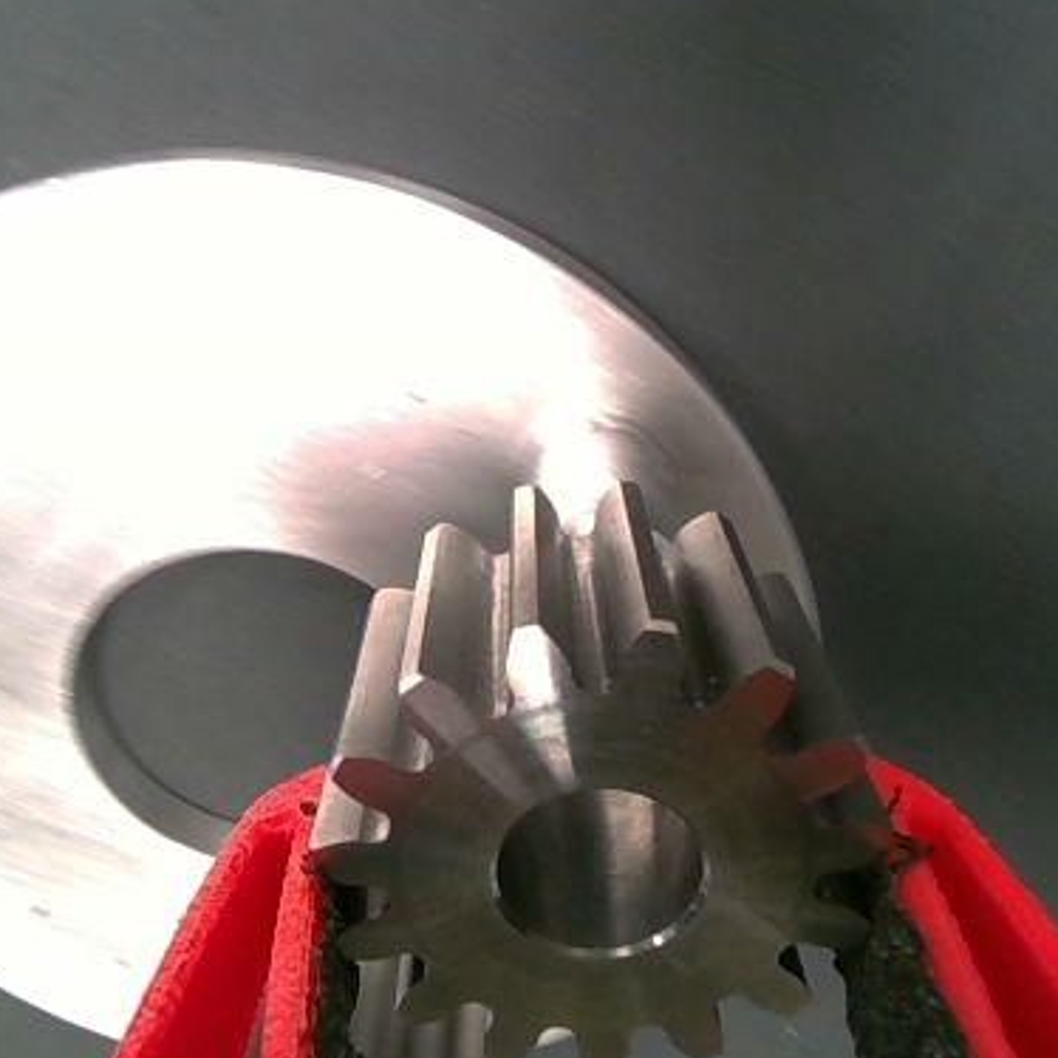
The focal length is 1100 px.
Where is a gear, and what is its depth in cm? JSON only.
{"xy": [510, 768], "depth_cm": 7.4}
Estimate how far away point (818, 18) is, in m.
0.11
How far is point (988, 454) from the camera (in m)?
0.13
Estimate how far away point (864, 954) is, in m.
0.08
